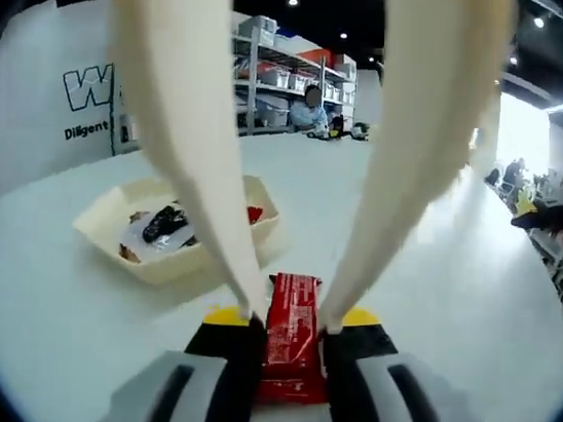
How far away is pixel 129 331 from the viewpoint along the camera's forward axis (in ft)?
0.30

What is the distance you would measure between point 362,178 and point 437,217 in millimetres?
194

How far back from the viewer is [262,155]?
1.904ft

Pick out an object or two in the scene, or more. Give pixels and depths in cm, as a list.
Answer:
- red snack bar [292, 336]: 8.9 cm

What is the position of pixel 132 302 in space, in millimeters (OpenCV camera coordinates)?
(-104, 63, 114)

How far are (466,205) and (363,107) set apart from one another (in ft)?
14.79

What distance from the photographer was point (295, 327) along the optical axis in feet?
0.31

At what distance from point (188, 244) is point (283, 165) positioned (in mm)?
364

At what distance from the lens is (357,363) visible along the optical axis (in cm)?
5.5

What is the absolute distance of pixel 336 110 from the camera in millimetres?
3723

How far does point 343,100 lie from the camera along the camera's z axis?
376.3 centimetres

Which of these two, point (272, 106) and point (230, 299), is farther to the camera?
point (272, 106)

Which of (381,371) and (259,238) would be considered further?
(259,238)

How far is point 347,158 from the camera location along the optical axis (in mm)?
635

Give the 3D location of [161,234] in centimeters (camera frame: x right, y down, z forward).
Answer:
(-8.9, 1.7, 14.4)

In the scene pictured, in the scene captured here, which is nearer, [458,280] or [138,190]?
[458,280]

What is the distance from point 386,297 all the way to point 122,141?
229.0 centimetres

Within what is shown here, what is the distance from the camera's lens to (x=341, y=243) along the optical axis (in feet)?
0.68
